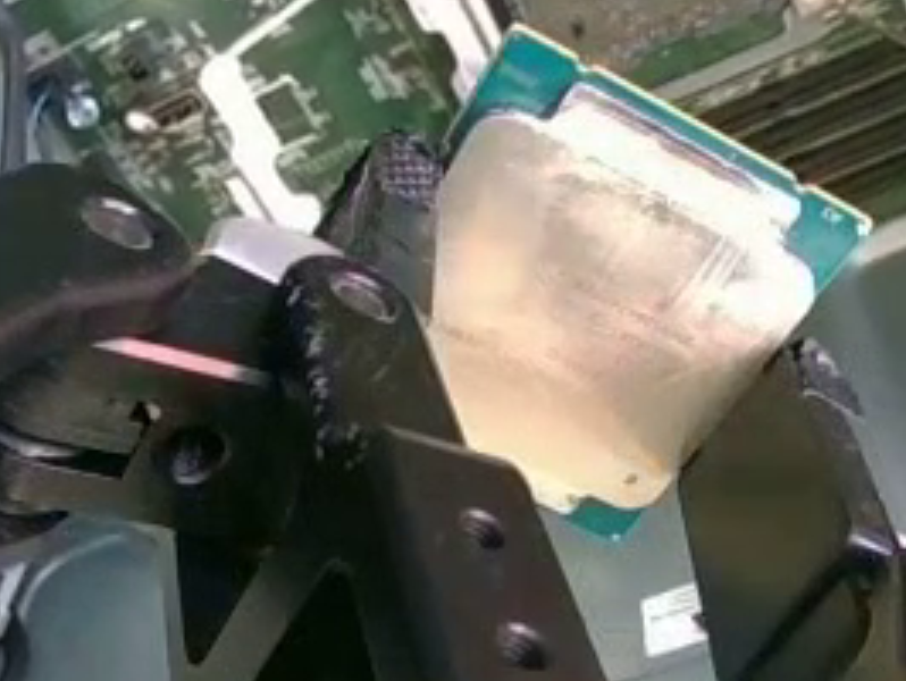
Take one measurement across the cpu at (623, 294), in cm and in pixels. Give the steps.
True size ≈ 4.0 cm
Edges: (448, 153), (742, 390)
Apparent size = sqrt((742 - 448)^2 + (390 - 153)^2) = 378 px
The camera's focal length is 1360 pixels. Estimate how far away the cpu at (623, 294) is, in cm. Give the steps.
Distance from the camera = focal length * true size / apparent size = 1360 * 4.0 / 378 = 14.4 cm
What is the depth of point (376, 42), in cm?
31.6
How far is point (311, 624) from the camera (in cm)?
9.1
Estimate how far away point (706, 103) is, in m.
0.32
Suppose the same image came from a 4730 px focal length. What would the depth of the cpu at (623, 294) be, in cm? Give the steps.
Distance from the camera = focal length * true size / apparent size = 4730 * 4.0 / 378 = 50.1 cm
